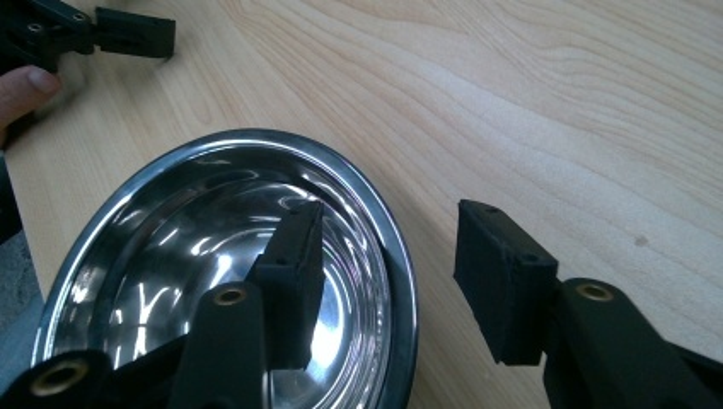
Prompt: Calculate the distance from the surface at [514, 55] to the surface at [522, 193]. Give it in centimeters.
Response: 6.9 cm

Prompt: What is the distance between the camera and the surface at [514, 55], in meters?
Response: 0.174 m

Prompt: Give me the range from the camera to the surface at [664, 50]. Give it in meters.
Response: 0.157 m

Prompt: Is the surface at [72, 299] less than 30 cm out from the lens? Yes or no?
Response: yes

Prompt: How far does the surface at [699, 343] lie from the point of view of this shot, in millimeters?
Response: 122 mm

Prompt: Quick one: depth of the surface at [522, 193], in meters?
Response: 0.152 m

